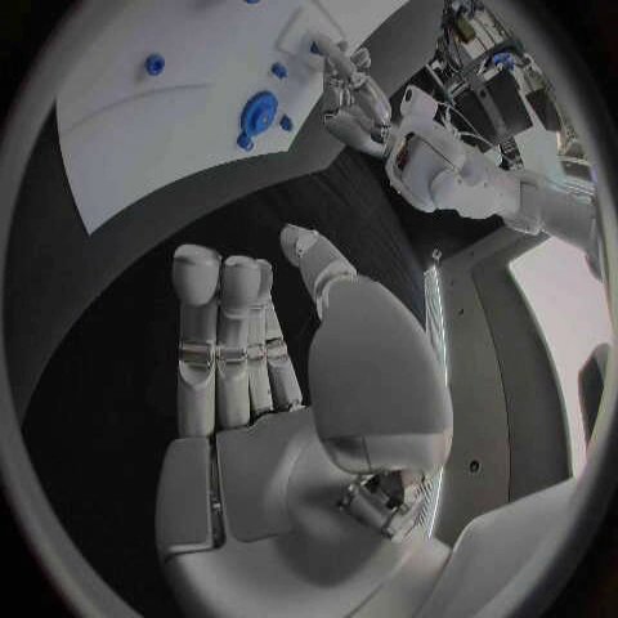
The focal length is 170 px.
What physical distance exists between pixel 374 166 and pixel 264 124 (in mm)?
2681

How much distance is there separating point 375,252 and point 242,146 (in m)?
1.397

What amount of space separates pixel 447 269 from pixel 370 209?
1.421 meters

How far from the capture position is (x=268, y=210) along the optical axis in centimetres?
82.8

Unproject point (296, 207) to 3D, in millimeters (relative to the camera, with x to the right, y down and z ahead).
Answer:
(-39, -466, 947)

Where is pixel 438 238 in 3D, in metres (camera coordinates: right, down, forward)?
(1.977, -0.810, 2.017)

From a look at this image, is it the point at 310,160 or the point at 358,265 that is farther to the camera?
the point at 358,265

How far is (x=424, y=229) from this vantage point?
83.13 inches

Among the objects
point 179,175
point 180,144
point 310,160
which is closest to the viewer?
point 180,144

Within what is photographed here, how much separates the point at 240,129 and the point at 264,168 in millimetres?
161

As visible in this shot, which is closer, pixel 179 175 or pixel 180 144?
pixel 180 144

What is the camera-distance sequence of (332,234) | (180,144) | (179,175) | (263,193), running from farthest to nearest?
(332,234) → (263,193) → (179,175) → (180,144)

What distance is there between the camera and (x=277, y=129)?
0.814ft

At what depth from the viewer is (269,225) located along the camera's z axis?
81.5cm

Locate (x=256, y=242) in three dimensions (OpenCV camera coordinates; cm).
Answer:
(-21.4, -24.0, 75.9)

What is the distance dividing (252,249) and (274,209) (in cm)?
24.7

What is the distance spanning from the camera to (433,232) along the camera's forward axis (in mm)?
2034

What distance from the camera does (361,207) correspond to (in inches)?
57.52

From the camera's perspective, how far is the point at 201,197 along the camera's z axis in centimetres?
25.2

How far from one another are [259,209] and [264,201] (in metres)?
0.058

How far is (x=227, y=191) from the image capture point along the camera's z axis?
30.3cm

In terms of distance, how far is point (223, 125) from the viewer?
16.2 cm

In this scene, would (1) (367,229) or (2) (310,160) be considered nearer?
(2) (310,160)
